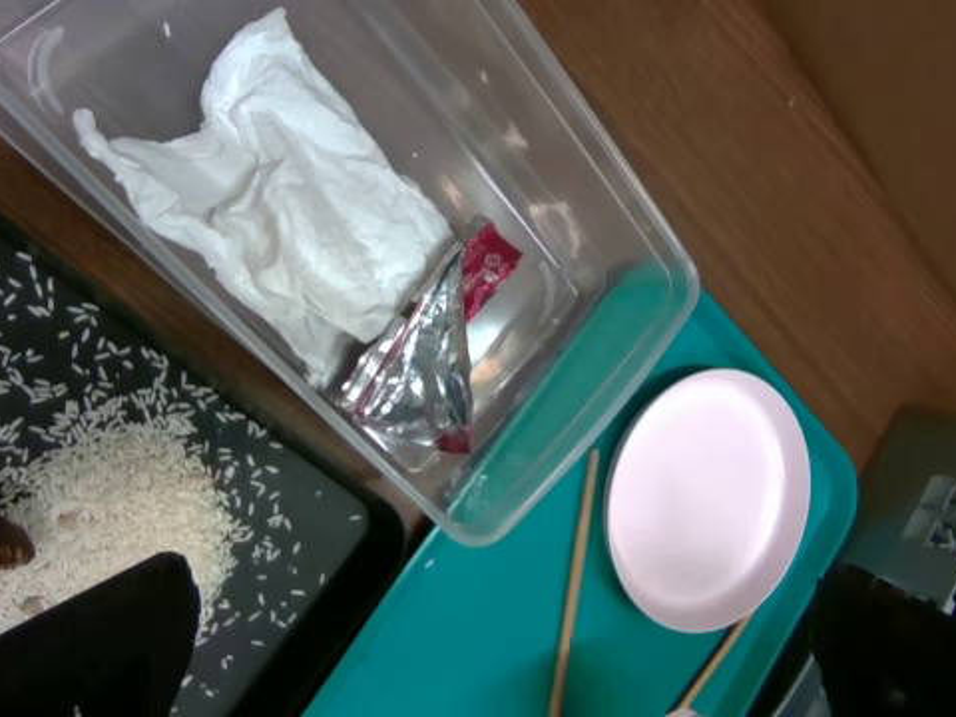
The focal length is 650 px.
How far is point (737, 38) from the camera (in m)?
0.478
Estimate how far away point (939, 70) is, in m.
0.447
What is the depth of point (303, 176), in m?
0.318
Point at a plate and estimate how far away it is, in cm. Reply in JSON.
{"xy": [712, 467], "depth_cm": 47.5}
